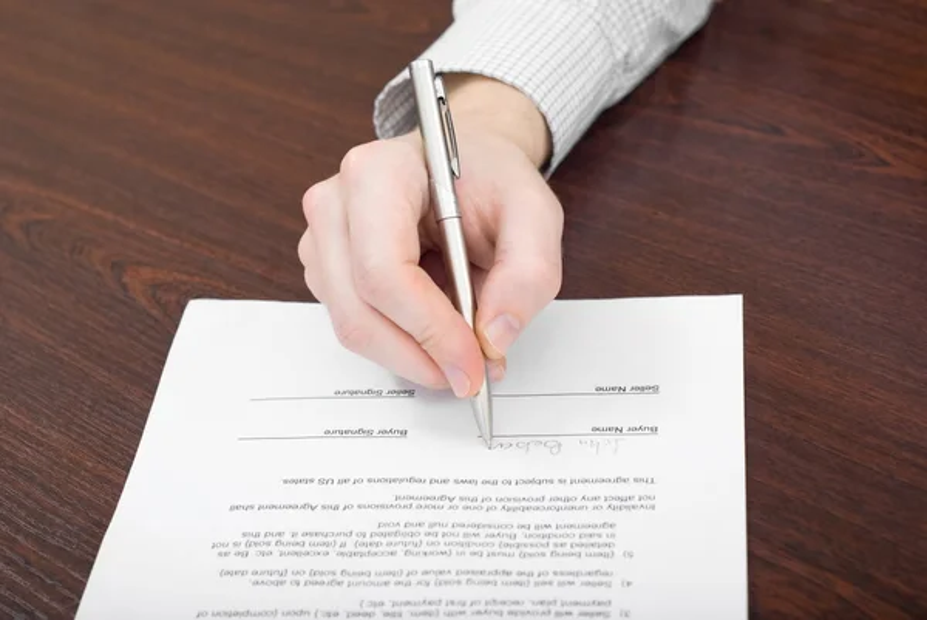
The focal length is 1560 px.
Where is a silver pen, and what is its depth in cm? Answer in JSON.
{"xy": [450, 207], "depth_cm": 51.6}
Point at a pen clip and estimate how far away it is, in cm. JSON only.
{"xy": [447, 126], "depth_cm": 52.7}
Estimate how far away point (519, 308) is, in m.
0.505
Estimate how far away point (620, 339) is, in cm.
53.7
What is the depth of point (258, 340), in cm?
55.6
